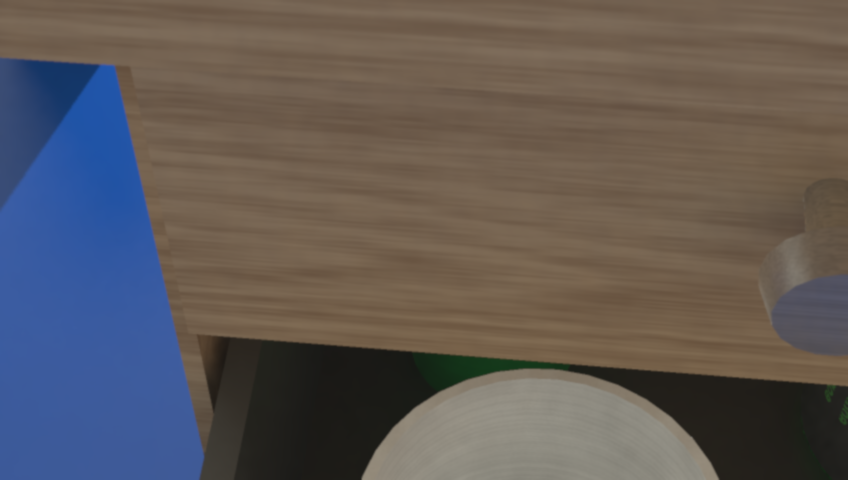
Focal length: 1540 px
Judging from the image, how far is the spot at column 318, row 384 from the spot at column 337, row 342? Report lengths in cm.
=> about 15.4 centimetres
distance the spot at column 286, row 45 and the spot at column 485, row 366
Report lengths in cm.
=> about 26.5 centimetres
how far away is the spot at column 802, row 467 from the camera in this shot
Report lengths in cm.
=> about 47.1 centimetres
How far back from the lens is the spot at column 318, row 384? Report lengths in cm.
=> about 49.2 centimetres
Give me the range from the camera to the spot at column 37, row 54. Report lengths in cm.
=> about 21.0 centimetres
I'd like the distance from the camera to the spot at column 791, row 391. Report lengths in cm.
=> about 48.9 centimetres
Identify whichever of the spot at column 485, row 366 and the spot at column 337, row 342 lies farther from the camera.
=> the spot at column 485, row 366
